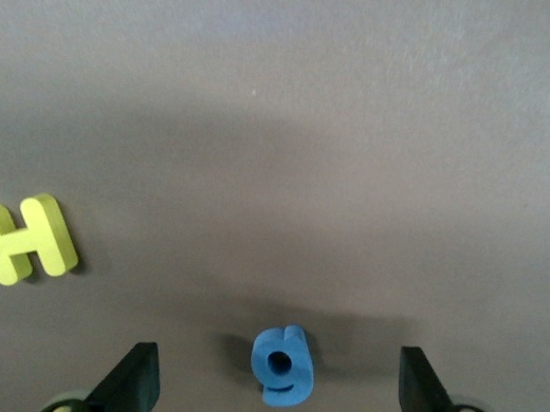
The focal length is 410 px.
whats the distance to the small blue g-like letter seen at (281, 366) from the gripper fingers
5 millimetres
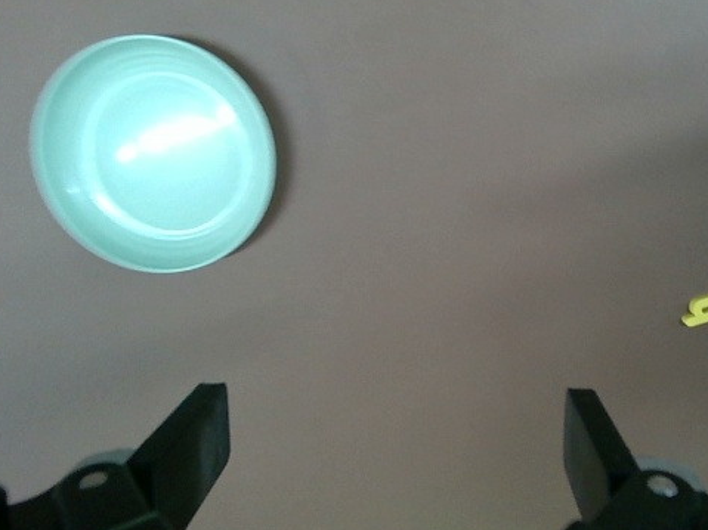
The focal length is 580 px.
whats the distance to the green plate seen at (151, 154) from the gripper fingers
417 millimetres
